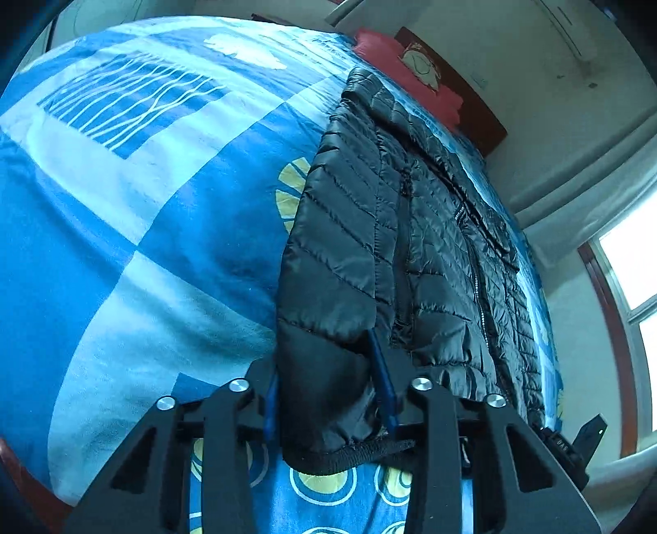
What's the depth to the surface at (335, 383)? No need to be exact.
The surface at (335, 383) sits about 4 in away.
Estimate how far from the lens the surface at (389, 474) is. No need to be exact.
The depth is 5 in.
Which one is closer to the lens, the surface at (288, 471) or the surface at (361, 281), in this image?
It looks like the surface at (288, 471) is nearer.
